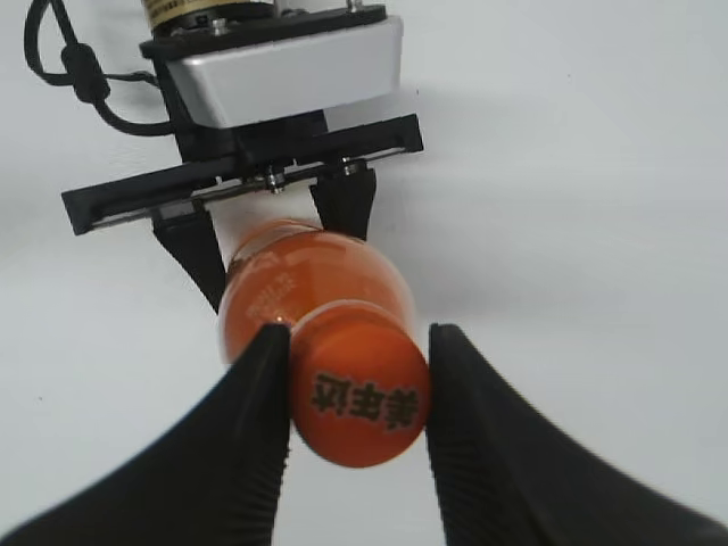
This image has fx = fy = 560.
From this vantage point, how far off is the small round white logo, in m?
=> I don't see the small round white logo anywhere in the frame.
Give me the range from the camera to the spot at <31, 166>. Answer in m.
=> approximately 0.305 m
